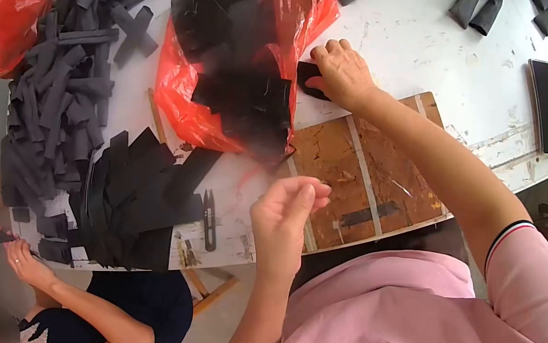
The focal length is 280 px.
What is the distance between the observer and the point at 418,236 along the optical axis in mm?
416

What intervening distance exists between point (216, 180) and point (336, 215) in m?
0.197

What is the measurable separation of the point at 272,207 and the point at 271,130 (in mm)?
149

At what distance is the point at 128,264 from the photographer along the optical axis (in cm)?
47.1

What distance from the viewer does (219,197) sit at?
17.78 inches

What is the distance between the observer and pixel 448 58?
358 millimetres

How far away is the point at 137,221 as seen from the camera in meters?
0.454

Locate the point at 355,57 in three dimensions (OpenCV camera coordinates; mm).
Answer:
(112, -152, 352)

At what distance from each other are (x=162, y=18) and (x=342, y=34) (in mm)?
378

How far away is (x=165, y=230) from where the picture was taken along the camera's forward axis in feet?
1.551

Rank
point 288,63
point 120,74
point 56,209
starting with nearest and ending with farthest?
point 288,63 → point 120,74 → point 56,209

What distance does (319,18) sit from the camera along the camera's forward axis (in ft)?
1.283

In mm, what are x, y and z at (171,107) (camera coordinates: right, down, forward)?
(-158, -97, 409)

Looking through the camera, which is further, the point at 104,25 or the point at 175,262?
the point at 104,25

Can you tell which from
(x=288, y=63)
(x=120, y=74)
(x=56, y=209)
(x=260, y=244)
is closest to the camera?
(x=260, y=244)

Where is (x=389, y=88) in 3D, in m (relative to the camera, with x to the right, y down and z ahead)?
(0.176, -0.123, 0.389)

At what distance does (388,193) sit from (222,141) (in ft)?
0.815

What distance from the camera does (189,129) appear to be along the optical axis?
1.314 feet

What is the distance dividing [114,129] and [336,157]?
444mm

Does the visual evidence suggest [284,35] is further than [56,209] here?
No

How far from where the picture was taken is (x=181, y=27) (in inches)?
18.25

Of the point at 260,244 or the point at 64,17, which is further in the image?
the point at 64,17

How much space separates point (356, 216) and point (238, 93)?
0.828 ft
